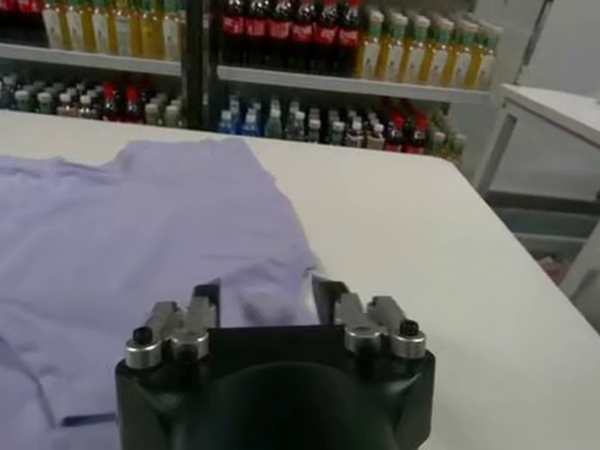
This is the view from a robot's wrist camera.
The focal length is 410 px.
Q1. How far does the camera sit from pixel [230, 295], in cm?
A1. 29.7 cm.

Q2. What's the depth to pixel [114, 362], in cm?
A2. 23.1 cm.

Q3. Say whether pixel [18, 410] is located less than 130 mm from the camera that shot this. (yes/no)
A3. No.

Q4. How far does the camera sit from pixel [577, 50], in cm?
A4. 168.6 cm.

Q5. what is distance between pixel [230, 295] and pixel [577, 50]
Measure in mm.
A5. 1959 mm.

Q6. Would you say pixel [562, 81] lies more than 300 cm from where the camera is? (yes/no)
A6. No.

